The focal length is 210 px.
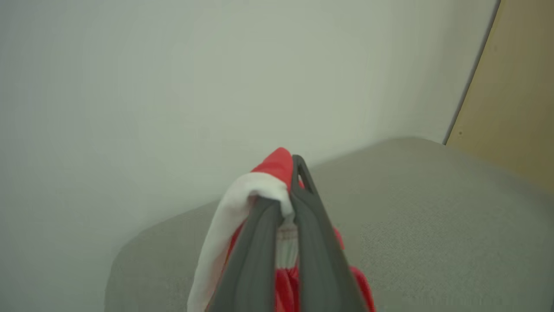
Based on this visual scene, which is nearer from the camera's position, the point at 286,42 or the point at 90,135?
the point at 90,135

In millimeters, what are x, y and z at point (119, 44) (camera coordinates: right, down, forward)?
(-211, -143, 273)

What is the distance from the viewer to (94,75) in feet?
0.890

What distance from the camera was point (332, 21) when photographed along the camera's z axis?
41.9cm

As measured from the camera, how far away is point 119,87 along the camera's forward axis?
0.954 ft

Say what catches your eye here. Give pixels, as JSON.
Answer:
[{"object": "held garment", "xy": [268, 173]}, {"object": "seat", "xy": [433, 208]}]

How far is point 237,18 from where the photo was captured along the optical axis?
333 mm

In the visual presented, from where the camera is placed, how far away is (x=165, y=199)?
39.5 cm

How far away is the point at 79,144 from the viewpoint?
292 mm

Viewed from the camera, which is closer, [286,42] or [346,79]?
[286,42]

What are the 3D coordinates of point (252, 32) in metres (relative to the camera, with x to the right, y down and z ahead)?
(-0.045, -0.202, 0.353)

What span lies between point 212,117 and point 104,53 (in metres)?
0.171

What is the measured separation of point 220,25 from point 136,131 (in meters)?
0.208

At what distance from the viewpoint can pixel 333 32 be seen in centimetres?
43.0

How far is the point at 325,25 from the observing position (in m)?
0.416

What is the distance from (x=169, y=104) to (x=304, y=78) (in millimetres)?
263

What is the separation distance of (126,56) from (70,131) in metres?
0.128

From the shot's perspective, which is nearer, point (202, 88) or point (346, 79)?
point (202, 88)
